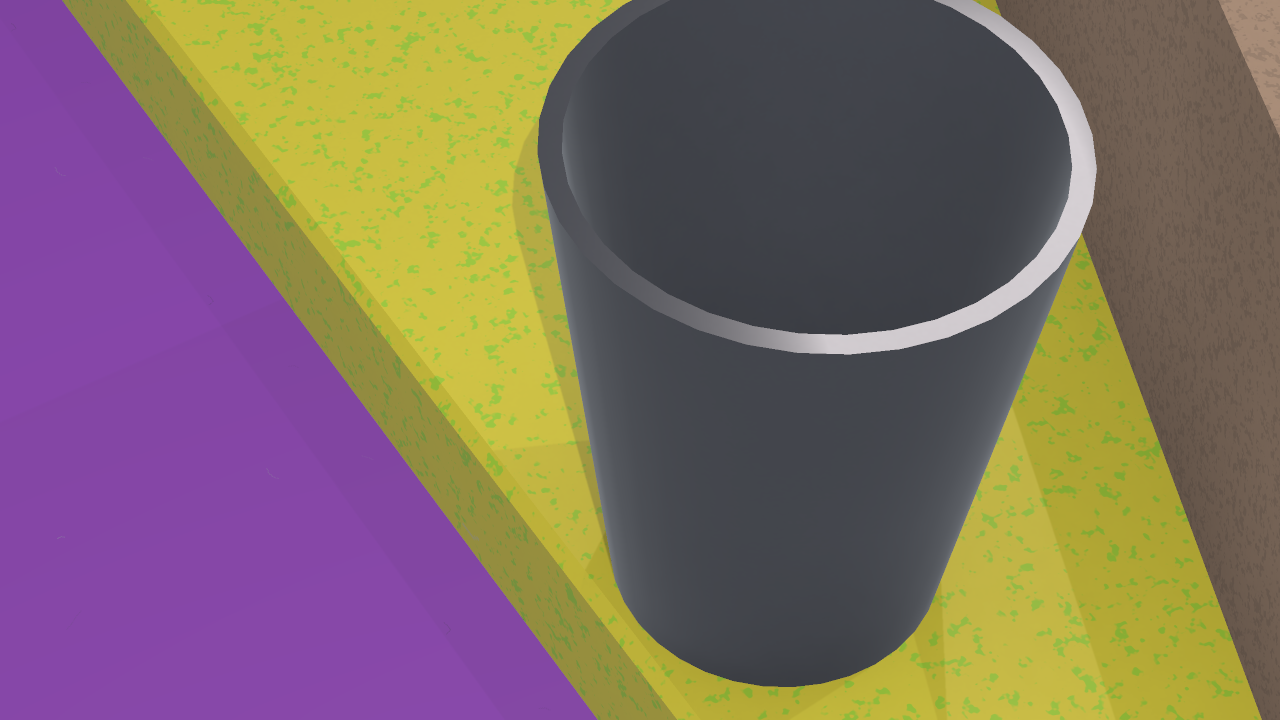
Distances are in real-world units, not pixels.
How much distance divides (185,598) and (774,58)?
820 mm

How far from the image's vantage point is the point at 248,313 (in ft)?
4.12

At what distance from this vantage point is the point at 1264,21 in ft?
1.22

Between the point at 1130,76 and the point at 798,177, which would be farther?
the point at 1130,76

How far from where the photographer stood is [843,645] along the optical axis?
38.1cm

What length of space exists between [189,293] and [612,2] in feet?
2.65

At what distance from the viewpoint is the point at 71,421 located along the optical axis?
3.977ft

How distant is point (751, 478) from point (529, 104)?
0.450ft

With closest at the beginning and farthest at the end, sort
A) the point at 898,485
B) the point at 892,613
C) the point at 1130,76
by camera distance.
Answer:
the point at 898,485 < the point at 892,613 < the point at 1130,76

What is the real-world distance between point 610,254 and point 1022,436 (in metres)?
0.11

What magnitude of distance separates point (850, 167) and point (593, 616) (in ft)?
0.25

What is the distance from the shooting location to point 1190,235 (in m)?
0.40

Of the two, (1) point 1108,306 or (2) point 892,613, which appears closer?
(2) point 892,613

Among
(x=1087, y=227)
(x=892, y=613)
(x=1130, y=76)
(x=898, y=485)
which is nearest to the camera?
(x=898, y=485)

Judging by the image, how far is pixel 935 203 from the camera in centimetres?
37.8

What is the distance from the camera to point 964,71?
36.3 centimetres

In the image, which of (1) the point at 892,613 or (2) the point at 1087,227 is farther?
(2) the point at 1087,227

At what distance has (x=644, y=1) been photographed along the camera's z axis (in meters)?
0.36

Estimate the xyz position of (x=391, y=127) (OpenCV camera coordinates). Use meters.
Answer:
(-0.041, -0.039, 0.460)

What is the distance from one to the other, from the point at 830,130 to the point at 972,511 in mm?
66

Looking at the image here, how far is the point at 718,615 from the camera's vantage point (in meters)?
0.38

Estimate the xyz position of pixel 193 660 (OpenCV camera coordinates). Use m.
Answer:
(-0.182, 0.123, 1.131)

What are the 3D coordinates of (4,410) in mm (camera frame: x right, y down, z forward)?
(-278, 22, 1215)
